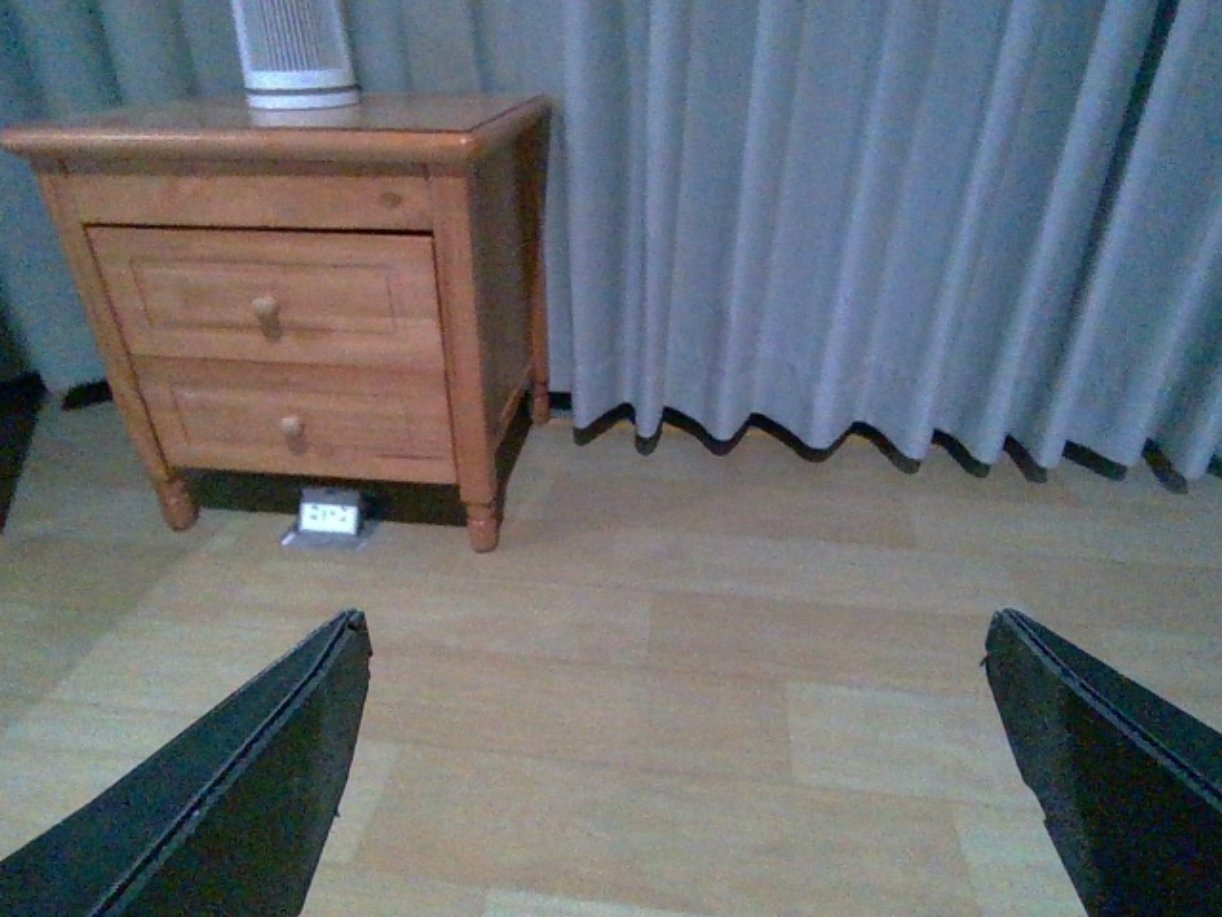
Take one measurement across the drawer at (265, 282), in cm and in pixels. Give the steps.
Actual span ≈ 14.0 cm
Endpoints: (263, 359), (267, 231)
Span in the image = √((267 − 263)² + (359 − 231)²) = 128 px
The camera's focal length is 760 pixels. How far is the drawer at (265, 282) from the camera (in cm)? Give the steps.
Distance = focal length × actual span ÷ span in the image = 760 × 14.0 ÷ 128 = 83.1 cm
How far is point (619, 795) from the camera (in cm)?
68.7
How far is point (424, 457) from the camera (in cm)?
87.9
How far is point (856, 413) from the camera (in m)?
1.157
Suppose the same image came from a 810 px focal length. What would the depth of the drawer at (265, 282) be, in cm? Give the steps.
Distance = focal length × actual span ÷ span in the image = 810 × 14.0 ÷ 128 = 88.6 cm
